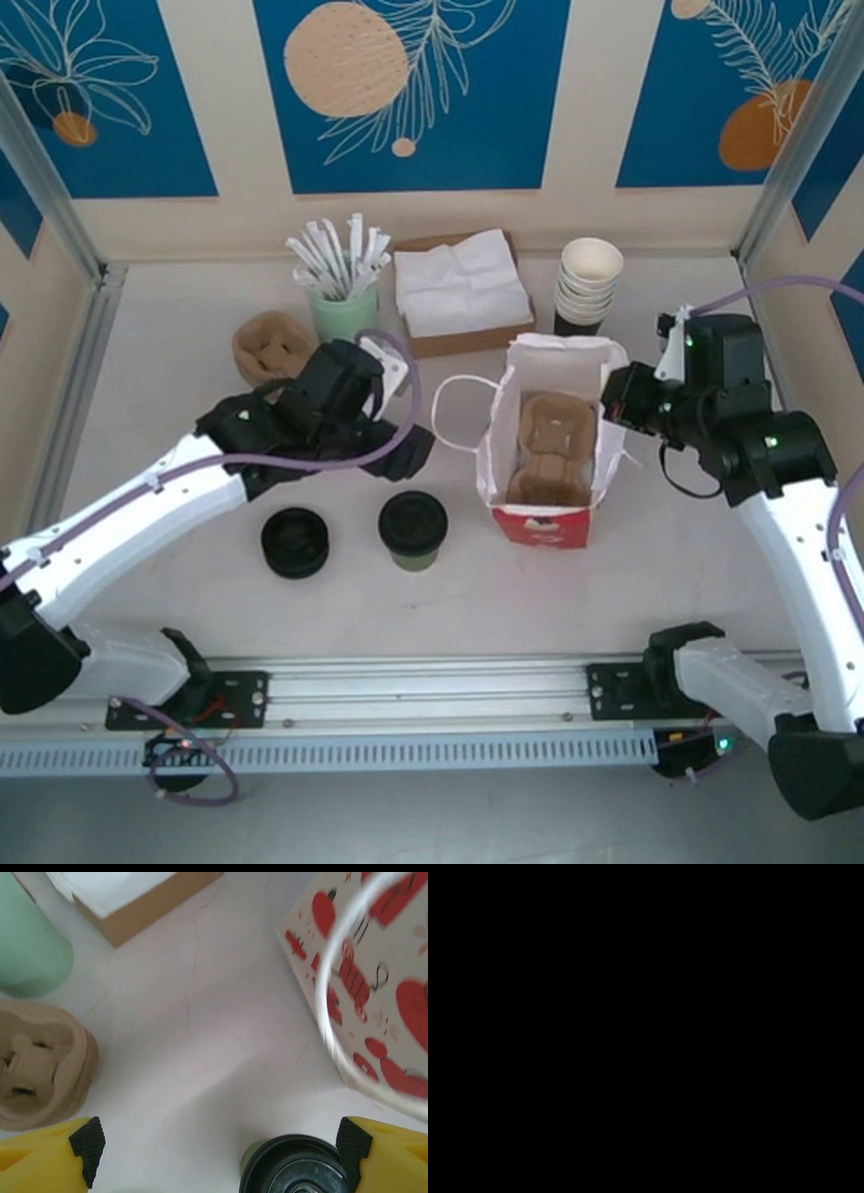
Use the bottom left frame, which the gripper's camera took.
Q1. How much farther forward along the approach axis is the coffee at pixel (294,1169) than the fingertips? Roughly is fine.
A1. The coffee at pixel (294,1169) is 5 centimeters ahead.

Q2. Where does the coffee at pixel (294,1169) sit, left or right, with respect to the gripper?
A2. Right, that's it.

